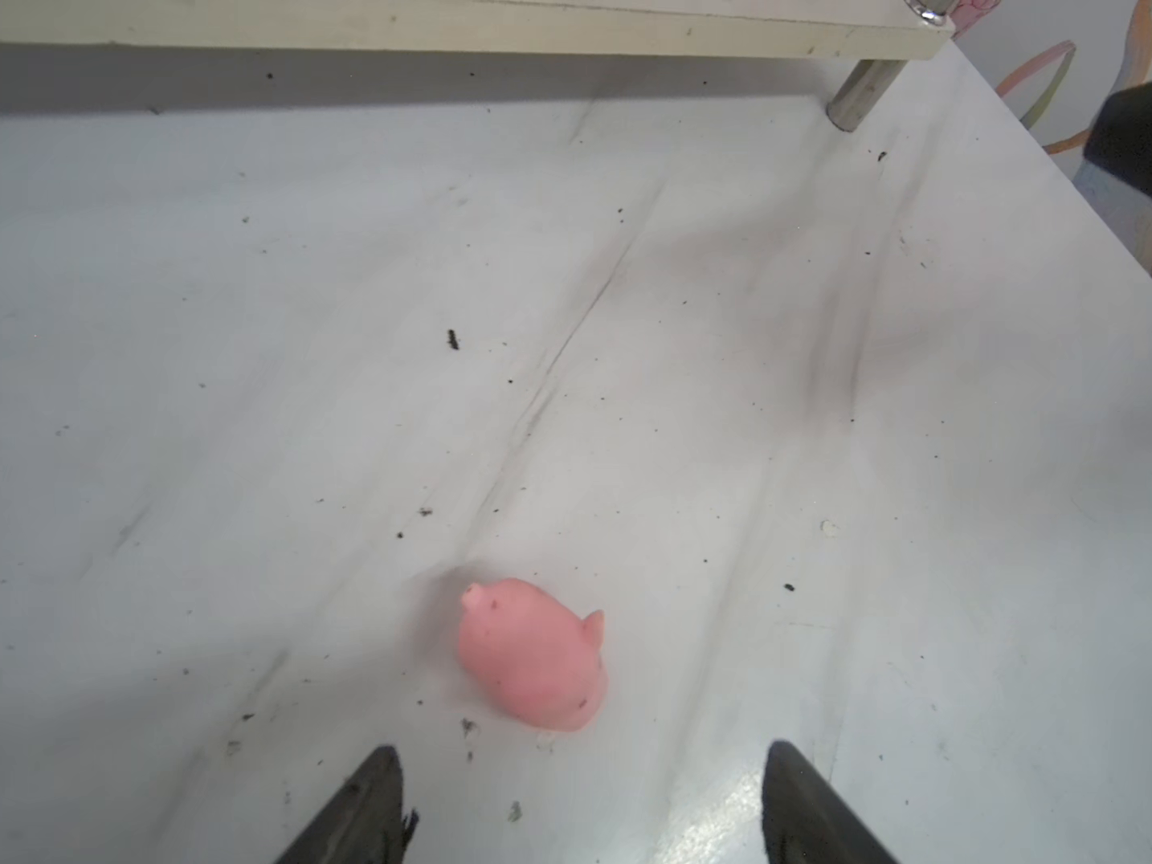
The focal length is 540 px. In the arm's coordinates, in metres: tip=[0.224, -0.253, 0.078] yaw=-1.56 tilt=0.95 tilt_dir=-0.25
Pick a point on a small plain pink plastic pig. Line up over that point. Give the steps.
Small plain pink plastic pig: pixel (532, 655)
Where the gripper would land: (499, 765)
Offset right in the picture ≈ 0.002 m
Offset up in the picture ≈ 0.025 m
Picture right, in the arm's axes = (cos(yaw), sin(yaw)) = (cos(-1.56), sin(-1.56)) = (0.011, -1.000)
Picture up, in the arm's axes = (-sin(yaw), cos(yaw)) = (1.000, 0.011)
Move = offset right × picture right + offset up × picture up = 0.002 × (0.011, -1.000) + 0.025 × (1.000, 0.011) = (0.025, -0.002) m
Target = tip + move = (0.224, -0.253) + (0.025, -0.002) = (0.249, -0.255) m
Distance to move = √(0.025² + (-0.002)²) = 0.025 m
Lined up already (within 0.02 m)? 0.025 ≥ 0.02, so no
